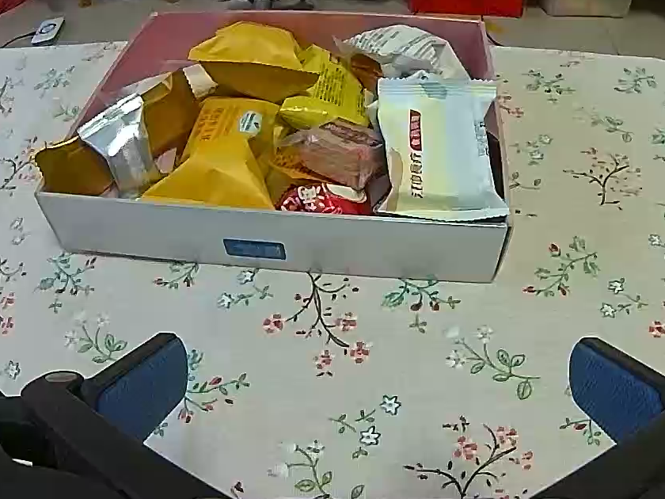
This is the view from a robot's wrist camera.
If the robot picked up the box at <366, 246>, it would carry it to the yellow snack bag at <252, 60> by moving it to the left in the frame.
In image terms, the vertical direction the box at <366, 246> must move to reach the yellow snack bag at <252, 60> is up.
